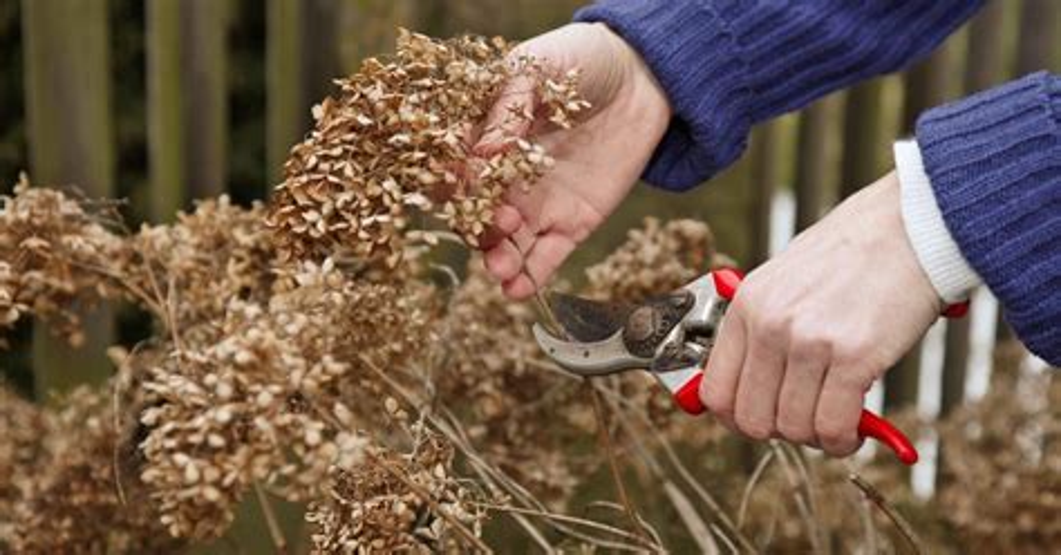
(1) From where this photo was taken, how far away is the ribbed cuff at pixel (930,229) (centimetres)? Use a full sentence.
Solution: The distance between the lens and the ribbed cuff at pixel (930,229) is 117 centimetres.
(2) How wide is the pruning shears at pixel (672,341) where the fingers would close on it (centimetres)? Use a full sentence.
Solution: The real-world width of the pruning shears at pixel (672,341) is close to 6 centimetres.
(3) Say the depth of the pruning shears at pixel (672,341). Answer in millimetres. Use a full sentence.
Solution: The z-distance from the camera to the pruning shears at pixel (672,341) is 1277 millimetres.
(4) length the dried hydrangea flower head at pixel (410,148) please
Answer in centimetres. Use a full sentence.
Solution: In the real world, the longest dimension of the dried hydrangea flower head at pixel (410,148) is about 16 centimetres.
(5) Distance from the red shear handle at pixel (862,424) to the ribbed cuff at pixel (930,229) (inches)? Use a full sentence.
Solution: In the real scene, the ribbed cuff at pixel (930,229) and the red shear handle at pixel (862,424) are separated by 4 inches, point to point.
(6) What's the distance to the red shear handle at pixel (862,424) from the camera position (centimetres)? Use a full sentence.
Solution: From the lens, the red shear handle at pixel (862,424) is about 122 centimetres away.
